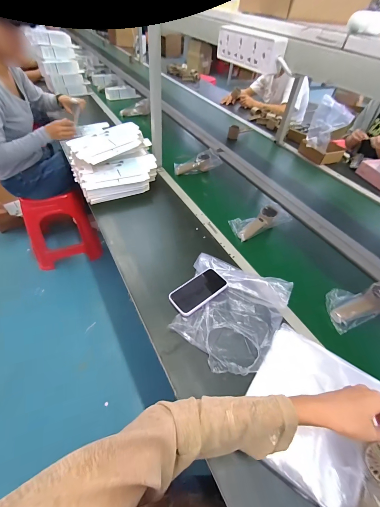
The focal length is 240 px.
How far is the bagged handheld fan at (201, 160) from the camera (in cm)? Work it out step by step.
Opposite edges: (174, 174), (218, 155)
Physical size ≈ 20.4 cm
Apparent size = √((218 − 174)² + (174 − 155)²) = 48 px
Distance = focal length × physical size / apparent size = 240 × 20.4 / 48 = 102.0 cm
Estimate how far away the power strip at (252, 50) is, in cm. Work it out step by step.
Opposite edges: (217, 40), (284, 56)
Physical size ≈ 12.8 cm
Apparent size = √((284 − 217)² + (56 − 40)²) = 69 px
Distance = focal length × physical size / apparent size = 240 × 12.8 / 69 = 44.5 cm
